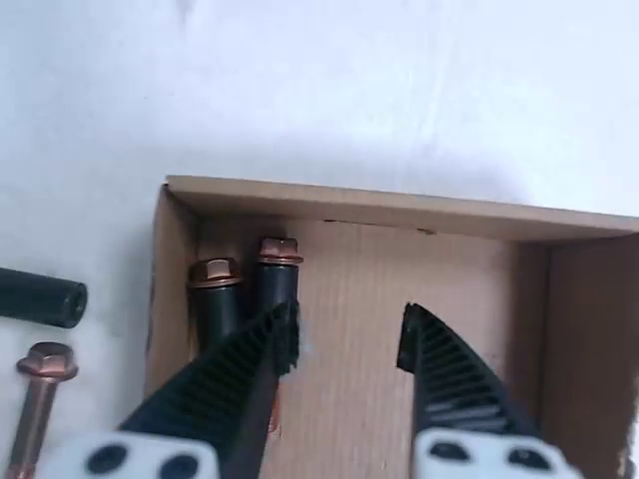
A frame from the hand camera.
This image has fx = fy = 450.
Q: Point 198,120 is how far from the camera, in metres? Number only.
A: 0.181
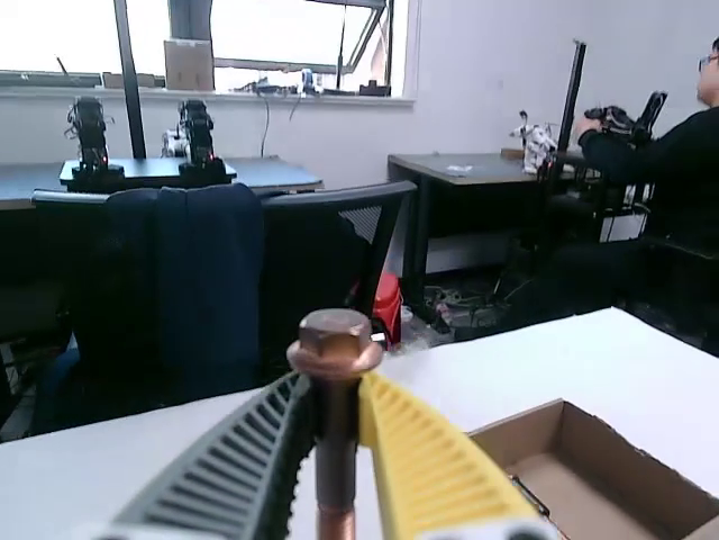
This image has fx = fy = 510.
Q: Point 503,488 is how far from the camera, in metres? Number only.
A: 0.085
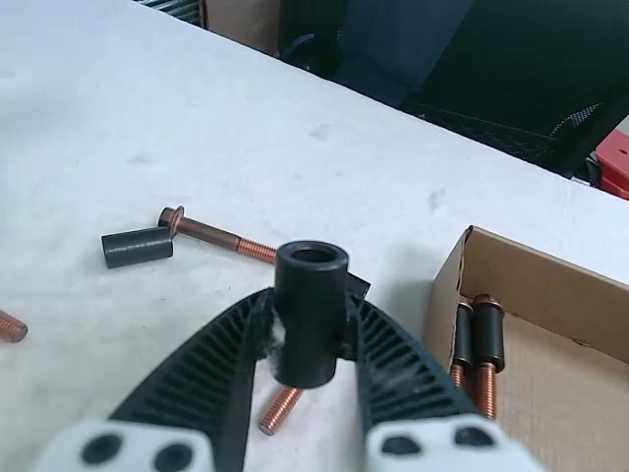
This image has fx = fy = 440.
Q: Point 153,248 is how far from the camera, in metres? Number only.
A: 0.241
